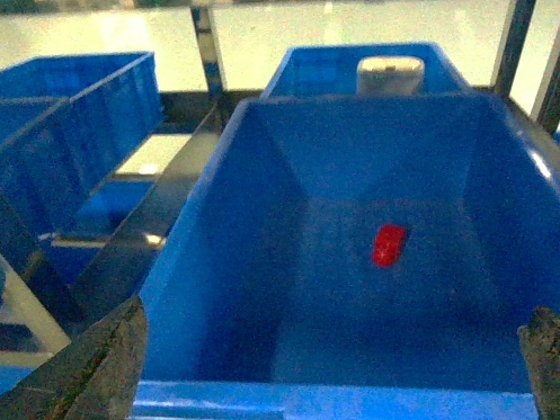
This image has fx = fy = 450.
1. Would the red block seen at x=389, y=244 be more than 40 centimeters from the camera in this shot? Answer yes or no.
Yes
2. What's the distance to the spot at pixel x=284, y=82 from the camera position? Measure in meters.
0.886 meters
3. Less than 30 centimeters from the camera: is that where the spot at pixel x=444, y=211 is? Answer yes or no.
No
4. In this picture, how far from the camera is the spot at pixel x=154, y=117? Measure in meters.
1.100 meters
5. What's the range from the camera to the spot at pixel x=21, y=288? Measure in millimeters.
427 millimeters
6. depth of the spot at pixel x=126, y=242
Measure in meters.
0.632 meters
